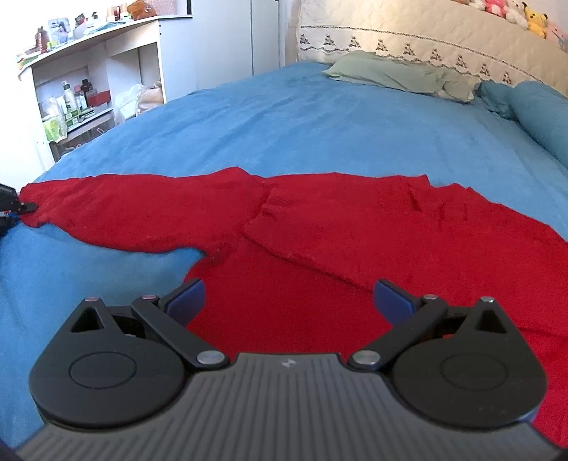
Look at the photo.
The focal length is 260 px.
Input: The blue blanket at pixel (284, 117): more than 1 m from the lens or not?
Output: No
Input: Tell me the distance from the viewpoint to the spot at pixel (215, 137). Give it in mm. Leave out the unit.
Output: 401
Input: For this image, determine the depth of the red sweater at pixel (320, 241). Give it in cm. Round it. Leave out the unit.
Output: 22
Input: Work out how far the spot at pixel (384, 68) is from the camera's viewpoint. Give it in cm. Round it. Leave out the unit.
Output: 88
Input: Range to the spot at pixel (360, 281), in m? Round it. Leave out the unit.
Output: 0.19
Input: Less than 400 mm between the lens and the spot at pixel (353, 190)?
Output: Yes
